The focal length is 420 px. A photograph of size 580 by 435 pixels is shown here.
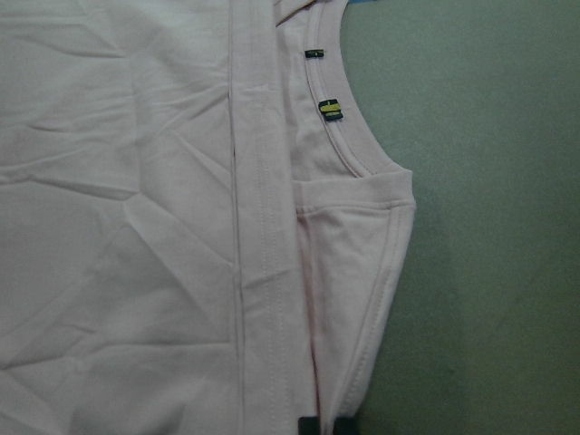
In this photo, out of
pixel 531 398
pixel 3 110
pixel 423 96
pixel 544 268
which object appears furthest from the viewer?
pixel 3 110

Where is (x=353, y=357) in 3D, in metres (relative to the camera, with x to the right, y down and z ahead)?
(0.028, 0.063, 0.187)

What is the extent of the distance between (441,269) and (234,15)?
227 mm

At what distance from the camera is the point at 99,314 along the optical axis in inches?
8.48

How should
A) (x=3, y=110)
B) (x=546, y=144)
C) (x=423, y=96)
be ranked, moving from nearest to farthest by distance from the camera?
(x=546, y=144) → (x=423, y=96) → (x=3, y=110)

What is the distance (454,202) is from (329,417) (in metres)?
0.13

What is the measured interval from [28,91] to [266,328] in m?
0.24

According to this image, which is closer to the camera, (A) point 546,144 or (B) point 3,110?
(A) point 546,144

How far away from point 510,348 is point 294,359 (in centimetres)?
9.9

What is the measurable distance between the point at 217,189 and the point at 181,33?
0.443 ft

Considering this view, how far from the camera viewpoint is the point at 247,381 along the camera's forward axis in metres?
0.19

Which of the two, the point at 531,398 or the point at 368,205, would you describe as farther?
the point at 368,205

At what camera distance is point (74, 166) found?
0.26m

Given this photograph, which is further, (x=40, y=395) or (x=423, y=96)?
(x=423, y=96)

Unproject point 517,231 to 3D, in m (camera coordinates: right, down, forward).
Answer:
(0.117, 0.008, 0.216)

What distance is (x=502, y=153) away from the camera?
0.24 metres

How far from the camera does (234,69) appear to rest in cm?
28.0

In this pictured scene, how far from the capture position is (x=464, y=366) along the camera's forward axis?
0.19 metres

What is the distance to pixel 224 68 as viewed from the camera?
0.28 meters

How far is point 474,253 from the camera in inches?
8.39

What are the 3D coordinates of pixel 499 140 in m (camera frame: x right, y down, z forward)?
(0.120, -0.044, 0.240)

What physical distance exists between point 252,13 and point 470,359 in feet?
0.86

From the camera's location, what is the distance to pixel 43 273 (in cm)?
22.9
